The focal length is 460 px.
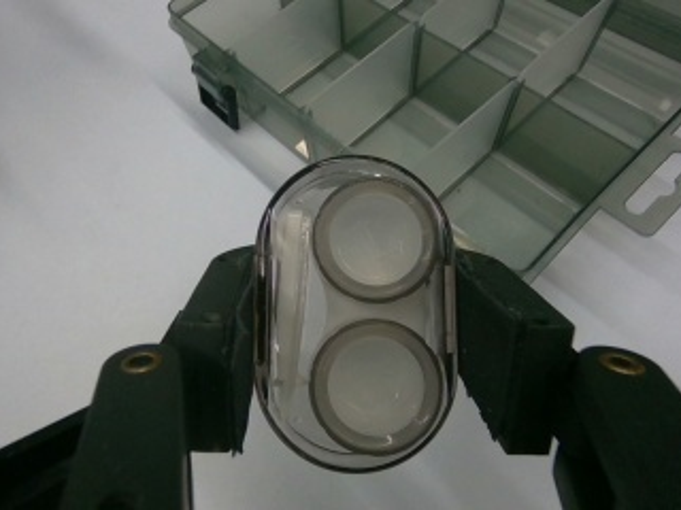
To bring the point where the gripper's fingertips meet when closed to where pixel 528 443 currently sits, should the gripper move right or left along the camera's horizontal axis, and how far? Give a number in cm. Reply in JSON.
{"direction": "right", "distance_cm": 2.8}

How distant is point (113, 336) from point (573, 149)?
19.5 cm

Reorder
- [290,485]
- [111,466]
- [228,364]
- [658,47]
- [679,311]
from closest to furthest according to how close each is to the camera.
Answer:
[111,466] < [228,364] < [290,485] < [679,311] < [658,47]

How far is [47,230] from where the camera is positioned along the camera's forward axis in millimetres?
207

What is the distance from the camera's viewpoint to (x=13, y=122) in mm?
239

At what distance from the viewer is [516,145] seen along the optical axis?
0.655 ft

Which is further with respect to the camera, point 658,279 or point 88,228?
point 88,228

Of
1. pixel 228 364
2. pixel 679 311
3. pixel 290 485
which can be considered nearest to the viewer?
pixel 228 364

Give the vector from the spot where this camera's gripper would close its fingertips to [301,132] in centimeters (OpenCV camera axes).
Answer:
(-1.8, -5.6, 7.6)

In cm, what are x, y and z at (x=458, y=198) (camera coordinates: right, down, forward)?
(5.0, -2.4, 20.1)

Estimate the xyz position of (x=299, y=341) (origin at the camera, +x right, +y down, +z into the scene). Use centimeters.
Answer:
(-0.7, 1.5, 8.1)

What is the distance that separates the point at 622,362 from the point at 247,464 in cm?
13.0

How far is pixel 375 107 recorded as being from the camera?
210mm

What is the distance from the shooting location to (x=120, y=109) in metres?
0.238

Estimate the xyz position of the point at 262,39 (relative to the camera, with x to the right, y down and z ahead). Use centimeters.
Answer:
(-3.4, -9.5, 20.1)

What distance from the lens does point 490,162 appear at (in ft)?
0.682

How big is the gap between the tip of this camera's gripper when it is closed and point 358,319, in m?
0.032

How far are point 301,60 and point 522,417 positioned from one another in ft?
0.665

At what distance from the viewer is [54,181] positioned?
8.64 inches

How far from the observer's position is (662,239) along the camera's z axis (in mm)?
190

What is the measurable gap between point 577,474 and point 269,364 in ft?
0.163

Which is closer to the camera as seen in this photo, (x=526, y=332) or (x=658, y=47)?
(x=526, y=332)

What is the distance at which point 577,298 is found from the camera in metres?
0.181

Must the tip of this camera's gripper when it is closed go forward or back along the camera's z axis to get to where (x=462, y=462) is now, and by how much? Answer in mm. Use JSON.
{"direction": "forward", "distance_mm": 45}

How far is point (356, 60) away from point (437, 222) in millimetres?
182

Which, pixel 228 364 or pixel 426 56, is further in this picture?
pixel 426 56

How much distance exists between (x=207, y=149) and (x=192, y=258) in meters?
0.059
